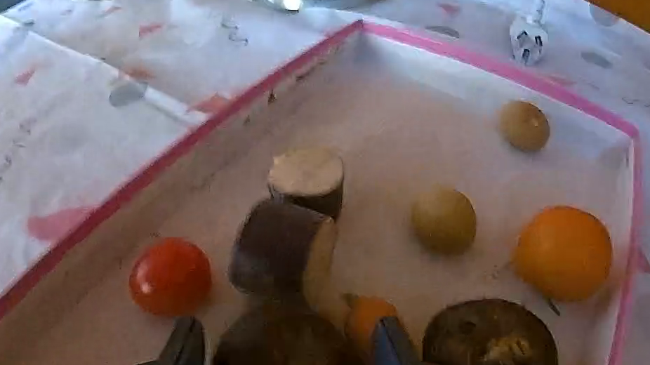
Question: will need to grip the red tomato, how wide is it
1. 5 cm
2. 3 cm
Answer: 2

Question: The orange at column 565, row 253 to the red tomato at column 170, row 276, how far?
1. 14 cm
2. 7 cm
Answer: 1

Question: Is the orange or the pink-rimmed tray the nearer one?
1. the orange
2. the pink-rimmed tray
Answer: 1

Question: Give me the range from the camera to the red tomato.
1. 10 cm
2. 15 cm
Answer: 2

